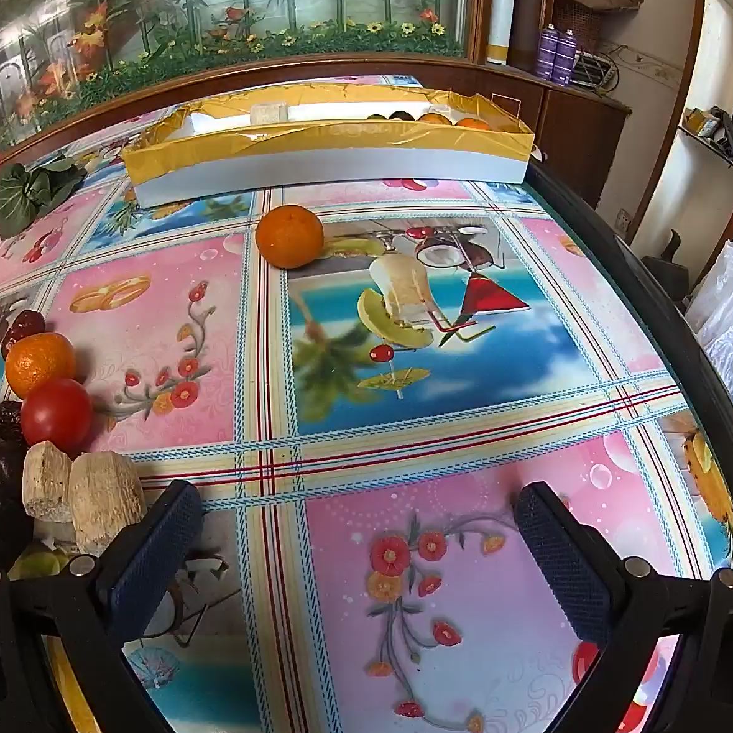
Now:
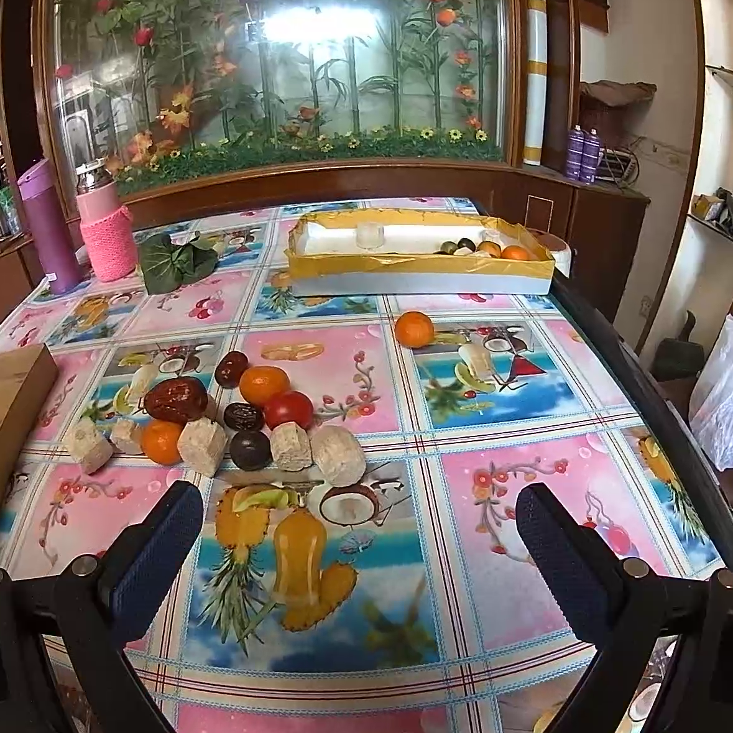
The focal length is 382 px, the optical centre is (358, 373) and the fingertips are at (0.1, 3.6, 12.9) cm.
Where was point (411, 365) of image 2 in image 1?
[279, 300]
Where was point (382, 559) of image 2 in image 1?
[191, 707]
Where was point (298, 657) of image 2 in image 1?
out of view
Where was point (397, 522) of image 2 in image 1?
[215, 643]
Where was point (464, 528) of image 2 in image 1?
[341, 665]
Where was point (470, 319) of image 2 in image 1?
[398, 214]
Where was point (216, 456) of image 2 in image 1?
out of view
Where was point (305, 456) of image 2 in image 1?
[61, 508]
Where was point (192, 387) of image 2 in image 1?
out of view
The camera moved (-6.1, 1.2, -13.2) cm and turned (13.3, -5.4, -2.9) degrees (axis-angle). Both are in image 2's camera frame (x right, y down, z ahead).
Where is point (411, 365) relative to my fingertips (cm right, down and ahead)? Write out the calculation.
In image 1: (279, 300)
Lens distortion: small
Without the rotation = (279, 300) rotated by (-13.3, 5.4, 2.9) degrees = (319, 387)
Parallax in x = 319 - 411 = -92 px
Pixels from centre = 319 - 358 = -39 px
Depth = (focal length · move right - pixels from centre · move ahead) / parallax = (382 · (-6.1) - (-39) · (-13.2)) / (-92) = (-2330.2 - 514.8) / (-92) = -2845 / (-92) = 30.9 cm
Right of the camera = (x - centre x) · depth / focal length = (411 - 358) · 30.9 / 382 = 4.3 cm
Down from the camera = (y - centre y) · depth / focal length = (365 - 373) · 30.9 / 382 = -0.6 cm
Offset = (right, down, depth) - fingertips = (4.3, -0.6, 30.9) - (0.1, 3.6, 12.9) = (4.2, -4.2, 18.0) cm
Between the fingers? no
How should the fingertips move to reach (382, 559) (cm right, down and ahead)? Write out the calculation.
In image 1: (191, 707)
Lens distortion: too large to triangulate
Estimated depth ≈ 18.3 cm
Right of the camera ≈ 1.3 cm
Down from the camera ≈ 9.7 cm
Offset = (right, down, depth) - fingertips = (1.3, 9.7, 18.3) - (0.1, 3.6, 12.9) = (1.2, 6.1, 5.4) cm
Between the fingers? no
